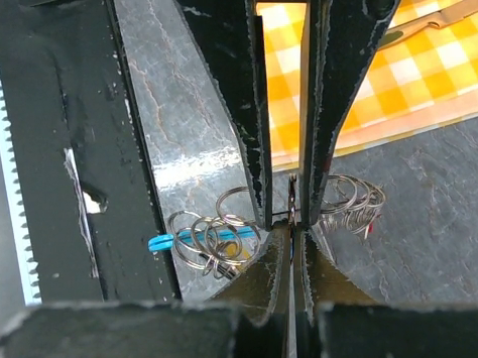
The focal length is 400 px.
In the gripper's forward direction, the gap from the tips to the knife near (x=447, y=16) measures 31.3 centimetres.
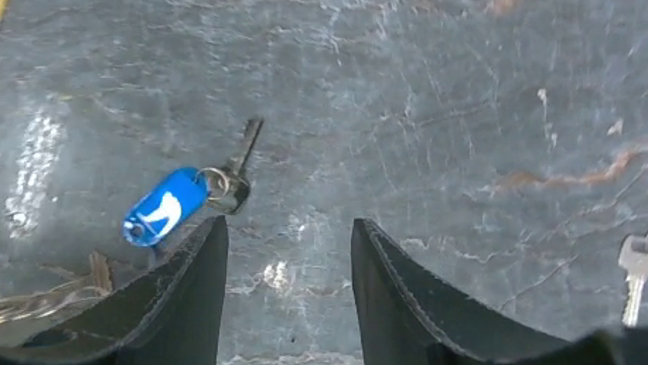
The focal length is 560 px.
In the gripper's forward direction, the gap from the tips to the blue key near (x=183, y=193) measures 8.3 centimetres.
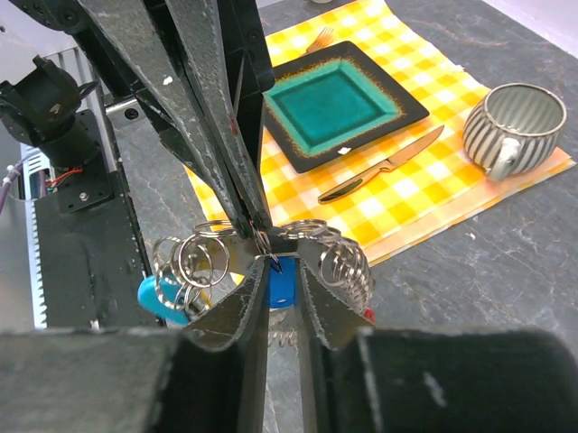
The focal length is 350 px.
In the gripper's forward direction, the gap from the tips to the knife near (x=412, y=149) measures 29.2 centimetres.
